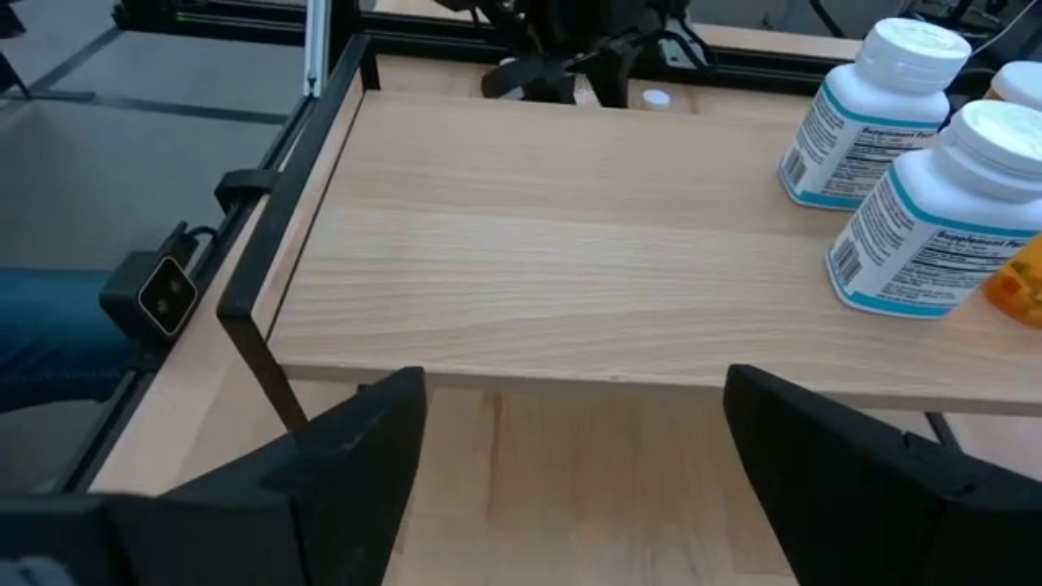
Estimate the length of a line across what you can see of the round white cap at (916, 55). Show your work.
True size ≈ 3.7 cm
Edges: (868, 35), (956, 72)
Apparent size = √((956 − 868)² + (72 − 35)²) = 95 px
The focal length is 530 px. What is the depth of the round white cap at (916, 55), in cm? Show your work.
Depth = focal length × true size / apparent size = 530 × 3.7 / 95 = 20.6 cm
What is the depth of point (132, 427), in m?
0.320
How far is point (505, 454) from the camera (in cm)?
32.7
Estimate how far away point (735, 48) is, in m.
0.685
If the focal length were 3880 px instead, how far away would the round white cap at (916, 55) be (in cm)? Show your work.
Depth = focal length × true size / apparent size = 3880 × 3.7 / 95 = 151.1 cm
